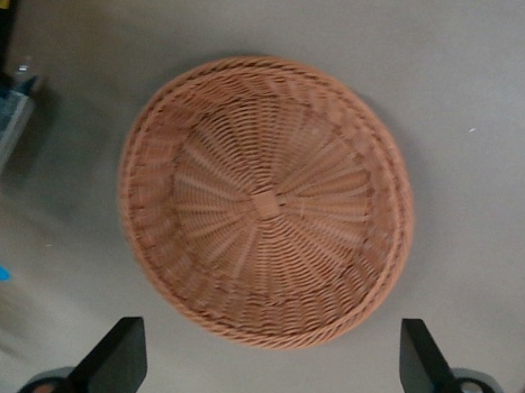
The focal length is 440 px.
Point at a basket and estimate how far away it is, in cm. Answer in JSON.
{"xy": [264, 190], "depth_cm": 44.8}
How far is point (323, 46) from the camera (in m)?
0.42
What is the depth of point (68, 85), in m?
0.48
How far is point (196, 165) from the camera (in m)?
0.46
